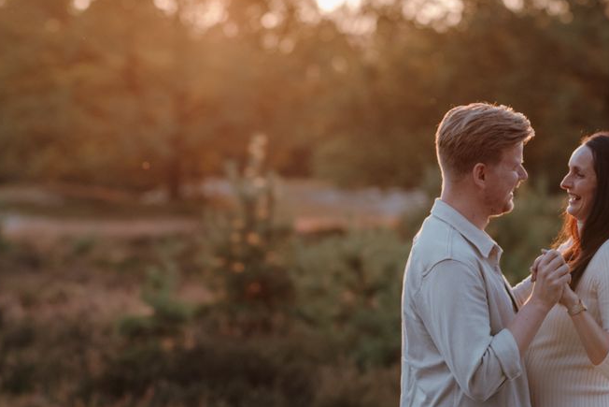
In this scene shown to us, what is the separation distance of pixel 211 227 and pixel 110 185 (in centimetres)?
4068

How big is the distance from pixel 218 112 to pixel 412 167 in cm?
1276

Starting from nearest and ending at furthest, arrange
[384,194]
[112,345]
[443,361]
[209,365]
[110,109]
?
1. [443,361]
2. [209,365]
3. [112,345]
4. [384,194]
5. [110,109]

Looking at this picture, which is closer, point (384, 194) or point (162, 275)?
point (162, 275)

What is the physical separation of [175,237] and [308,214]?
11812 mm

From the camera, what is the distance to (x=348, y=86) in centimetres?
3748

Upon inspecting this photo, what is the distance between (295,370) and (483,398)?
26.8ft

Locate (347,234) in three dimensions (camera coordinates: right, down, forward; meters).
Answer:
(0.47, 0.34, 13.96)

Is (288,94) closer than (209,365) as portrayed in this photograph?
No

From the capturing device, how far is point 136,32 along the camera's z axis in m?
47.6

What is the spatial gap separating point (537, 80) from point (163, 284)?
910 inches

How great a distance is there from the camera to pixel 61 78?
47.9 meters

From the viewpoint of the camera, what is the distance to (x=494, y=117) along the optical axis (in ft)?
11.1

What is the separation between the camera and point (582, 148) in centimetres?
379

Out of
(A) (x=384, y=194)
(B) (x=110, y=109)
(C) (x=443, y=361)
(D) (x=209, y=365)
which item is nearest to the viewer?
(C) (x=443, y=361)

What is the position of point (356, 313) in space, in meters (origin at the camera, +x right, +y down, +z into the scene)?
(0.51, 1.08, 12.61)

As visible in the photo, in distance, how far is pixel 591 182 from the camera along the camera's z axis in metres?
3.76

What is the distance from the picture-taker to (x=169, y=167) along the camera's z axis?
4789cm

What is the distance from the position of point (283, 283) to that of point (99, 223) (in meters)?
27.9

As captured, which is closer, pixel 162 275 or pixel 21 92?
pixel 162 275

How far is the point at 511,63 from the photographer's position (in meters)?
35.6

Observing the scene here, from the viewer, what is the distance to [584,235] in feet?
12.2

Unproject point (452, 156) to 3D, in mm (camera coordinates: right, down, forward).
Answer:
(398, -126, 3431)
